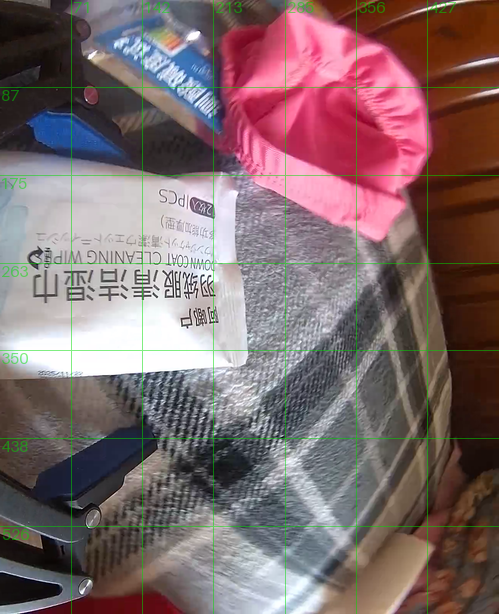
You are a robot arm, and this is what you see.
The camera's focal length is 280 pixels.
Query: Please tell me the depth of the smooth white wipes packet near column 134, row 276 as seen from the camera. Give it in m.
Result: Around 0.070m
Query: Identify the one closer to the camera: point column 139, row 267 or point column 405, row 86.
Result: Point column 139, row 267
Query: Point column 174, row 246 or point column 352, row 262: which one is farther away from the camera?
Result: Point column 352, row 262
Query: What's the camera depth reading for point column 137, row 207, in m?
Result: Around 0.071m
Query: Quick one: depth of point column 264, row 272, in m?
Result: Around 0.138m
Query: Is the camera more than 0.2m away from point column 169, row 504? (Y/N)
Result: N
